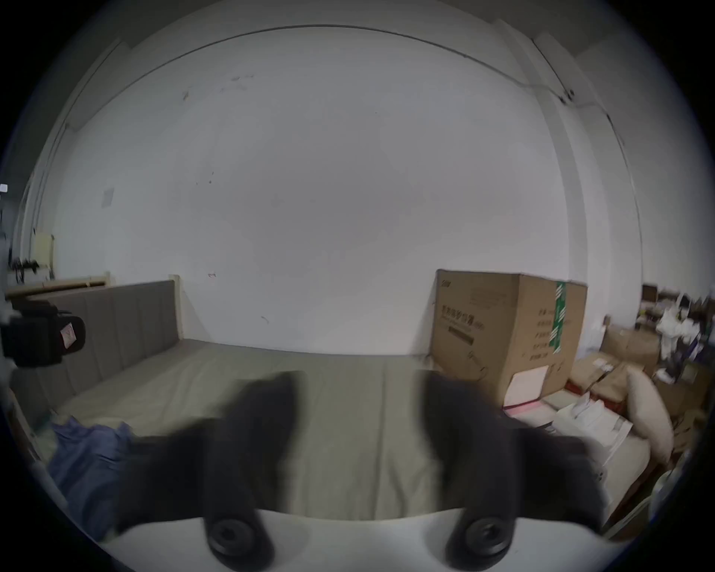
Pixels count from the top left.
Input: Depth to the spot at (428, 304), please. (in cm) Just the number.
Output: 112.6
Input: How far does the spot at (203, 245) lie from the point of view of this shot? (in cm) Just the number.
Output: 97.1
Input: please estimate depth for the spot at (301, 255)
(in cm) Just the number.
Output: 103.7
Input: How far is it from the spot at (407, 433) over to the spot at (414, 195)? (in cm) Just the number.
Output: 109.0
